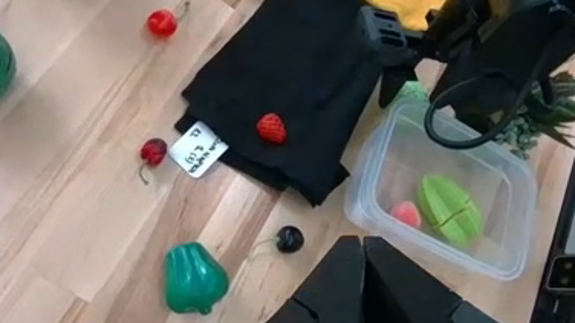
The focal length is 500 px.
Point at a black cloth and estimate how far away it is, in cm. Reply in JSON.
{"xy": [292, 69], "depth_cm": 49.5}
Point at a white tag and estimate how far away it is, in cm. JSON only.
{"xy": [201, 147], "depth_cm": 44.1}
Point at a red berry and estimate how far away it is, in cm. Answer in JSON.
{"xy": [271, 130], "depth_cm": 45.6}
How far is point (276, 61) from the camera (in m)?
0.49
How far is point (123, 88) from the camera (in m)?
0.43
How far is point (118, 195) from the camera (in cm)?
40.6
